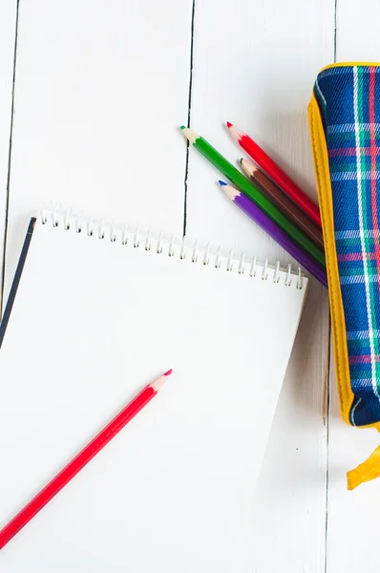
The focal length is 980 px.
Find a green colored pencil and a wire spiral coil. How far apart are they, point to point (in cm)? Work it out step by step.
Green colored pencil: pixel (253, 194), depth ≈ 54.7 cm
Wire spiral coil: pixel (170, 245), depth ≈ 53.5 cm
Difference across the image ≈ 5.5 cm
Depth difference = 54.7 - 53.5 = 1.2 cm
Total distance = sqrt(difference across the image^2 + depth difference^2) = sqrt(5.5^2 + 1.2^2) = 5.6 cm
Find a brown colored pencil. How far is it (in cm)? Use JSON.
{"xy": [284, 202], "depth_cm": 54.5}
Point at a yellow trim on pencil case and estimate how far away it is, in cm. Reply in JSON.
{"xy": [330, 259], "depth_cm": 52.1}
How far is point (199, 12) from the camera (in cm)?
56.1
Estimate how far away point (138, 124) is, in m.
0.552
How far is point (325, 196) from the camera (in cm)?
52.4
